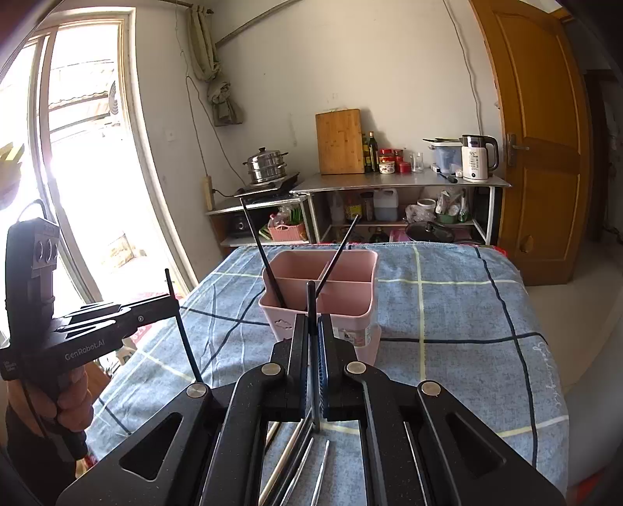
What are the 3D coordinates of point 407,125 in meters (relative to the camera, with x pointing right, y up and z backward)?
(0.618, 0.868, -1.257)

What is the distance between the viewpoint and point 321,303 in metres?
0.312

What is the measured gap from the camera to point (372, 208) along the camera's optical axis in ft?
4.972

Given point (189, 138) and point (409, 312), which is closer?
point (409, 312)

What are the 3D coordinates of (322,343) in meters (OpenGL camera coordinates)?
(0.005, -0.033, -0.094)

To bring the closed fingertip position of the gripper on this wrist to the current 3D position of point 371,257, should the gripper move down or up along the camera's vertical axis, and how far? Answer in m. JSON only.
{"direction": "up", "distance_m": 0.041}

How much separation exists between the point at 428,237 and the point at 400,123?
29.73 inches

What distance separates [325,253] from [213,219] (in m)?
1.418

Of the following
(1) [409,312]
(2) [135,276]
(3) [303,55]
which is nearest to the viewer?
(1) [409,312]

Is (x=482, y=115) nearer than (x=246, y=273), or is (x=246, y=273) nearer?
(x=246, y=273)

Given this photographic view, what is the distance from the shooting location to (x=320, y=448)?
0.699 feet

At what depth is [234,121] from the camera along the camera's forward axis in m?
1.527

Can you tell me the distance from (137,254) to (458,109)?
439.0cm

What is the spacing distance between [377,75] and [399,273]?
1404 millimetres

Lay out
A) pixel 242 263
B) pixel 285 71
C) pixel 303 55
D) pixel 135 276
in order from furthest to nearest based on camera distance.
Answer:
pixel 135 276, pixel 285 71, pixel 303 55, pixel 242 263

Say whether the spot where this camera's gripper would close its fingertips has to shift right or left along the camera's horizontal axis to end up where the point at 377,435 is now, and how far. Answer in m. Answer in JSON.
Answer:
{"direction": "right", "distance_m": 0.017}

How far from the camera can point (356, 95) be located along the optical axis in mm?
1262

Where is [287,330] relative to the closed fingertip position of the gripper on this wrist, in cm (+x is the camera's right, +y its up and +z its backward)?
(-3.1, -5.6, -18.3)

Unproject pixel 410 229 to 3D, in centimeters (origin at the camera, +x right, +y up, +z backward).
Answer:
(58.3, 18.6, -129.7)

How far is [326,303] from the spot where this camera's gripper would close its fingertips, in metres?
0.186

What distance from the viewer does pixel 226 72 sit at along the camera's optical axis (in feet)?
4.460

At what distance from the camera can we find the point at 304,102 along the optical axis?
1.386 meters

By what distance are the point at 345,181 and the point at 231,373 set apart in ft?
3.850

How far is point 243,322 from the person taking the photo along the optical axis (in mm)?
436

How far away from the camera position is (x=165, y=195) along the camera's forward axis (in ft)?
3.914

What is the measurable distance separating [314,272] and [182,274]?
1.389 meters
